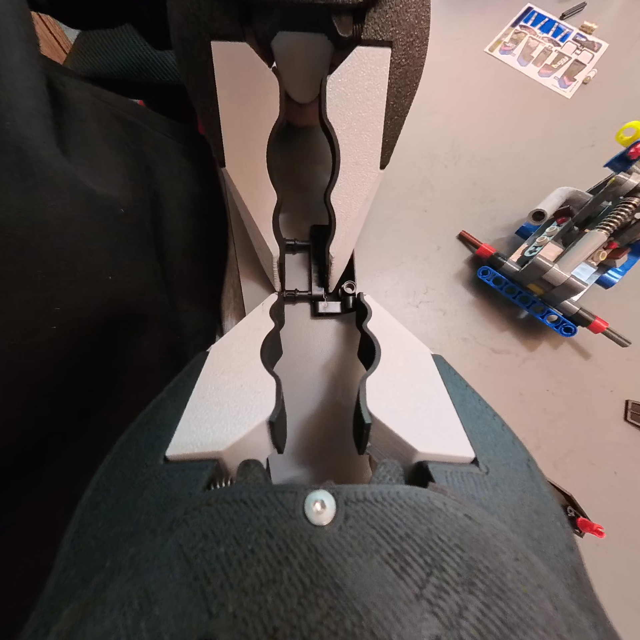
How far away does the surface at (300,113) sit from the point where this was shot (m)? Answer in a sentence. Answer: It's 0.150 meters away.
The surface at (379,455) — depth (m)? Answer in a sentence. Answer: The surface at (379,455) sits about 0.072 meters away.
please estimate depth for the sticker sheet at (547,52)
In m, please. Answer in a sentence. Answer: The sticker sheet at (547,52) sits about 0.225 meters away.
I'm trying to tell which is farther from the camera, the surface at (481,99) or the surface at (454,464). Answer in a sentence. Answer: The more distant is the surface at (481,99).
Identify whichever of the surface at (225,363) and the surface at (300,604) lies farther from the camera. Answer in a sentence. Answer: The surface at (225,363) is further away.
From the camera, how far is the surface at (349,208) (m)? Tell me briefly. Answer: 0.126 meters, roughly.
